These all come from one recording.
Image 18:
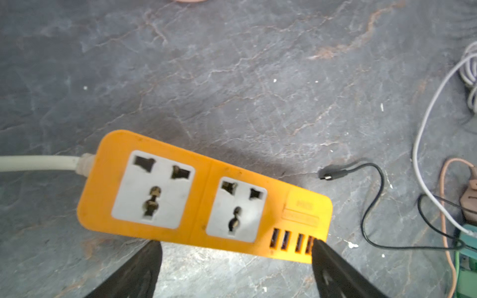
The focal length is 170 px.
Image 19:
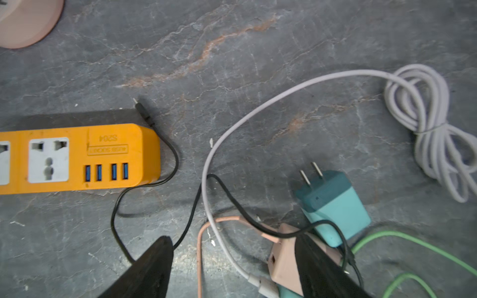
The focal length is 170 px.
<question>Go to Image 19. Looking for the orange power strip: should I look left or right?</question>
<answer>left</answer>
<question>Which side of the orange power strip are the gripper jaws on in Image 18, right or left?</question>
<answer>right</answer>
